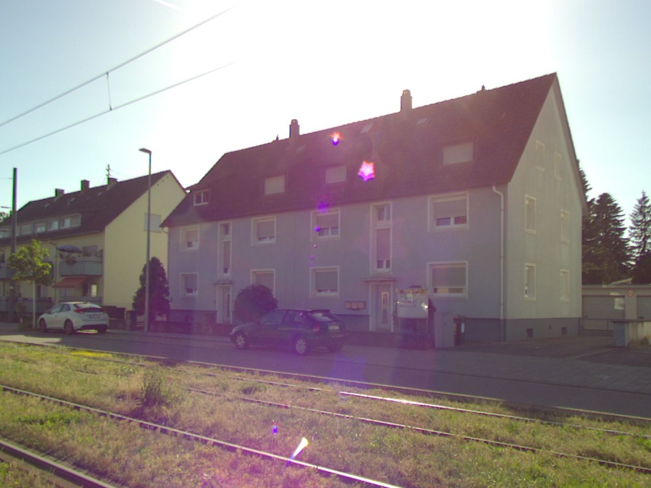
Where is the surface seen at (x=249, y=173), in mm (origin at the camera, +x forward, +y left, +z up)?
(36713, 4825, 4338)

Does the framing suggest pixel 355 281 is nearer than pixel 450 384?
No

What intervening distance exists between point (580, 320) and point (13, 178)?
116 feet

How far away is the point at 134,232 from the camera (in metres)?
44.2

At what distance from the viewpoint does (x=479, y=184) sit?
76.8 feet

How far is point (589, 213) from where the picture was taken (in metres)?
30.9

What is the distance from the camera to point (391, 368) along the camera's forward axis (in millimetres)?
14418

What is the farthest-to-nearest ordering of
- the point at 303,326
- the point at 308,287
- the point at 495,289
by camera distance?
the point at 308,287 > the point at 495,289 > the point at 303,326

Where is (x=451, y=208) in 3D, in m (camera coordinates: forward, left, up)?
(24.93, -5.28, 1.43)

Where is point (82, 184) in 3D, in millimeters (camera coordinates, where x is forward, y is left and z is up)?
(53580, 22657, 5402)

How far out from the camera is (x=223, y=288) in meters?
33.3

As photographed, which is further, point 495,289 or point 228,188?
point 228,188

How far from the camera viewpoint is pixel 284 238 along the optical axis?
3051 cm

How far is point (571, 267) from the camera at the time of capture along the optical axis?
1140 inches

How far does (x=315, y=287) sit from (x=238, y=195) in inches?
346

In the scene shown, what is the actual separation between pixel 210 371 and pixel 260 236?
20808 mm

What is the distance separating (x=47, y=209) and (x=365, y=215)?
135 ft

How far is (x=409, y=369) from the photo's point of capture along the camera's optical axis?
1434cm

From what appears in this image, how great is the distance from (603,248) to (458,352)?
70767 millimetres

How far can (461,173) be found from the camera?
2483cm

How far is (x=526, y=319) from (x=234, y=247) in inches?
641

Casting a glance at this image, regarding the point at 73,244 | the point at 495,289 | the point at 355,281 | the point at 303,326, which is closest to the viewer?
the point at 303,326

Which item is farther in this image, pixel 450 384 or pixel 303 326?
pixel 303 326
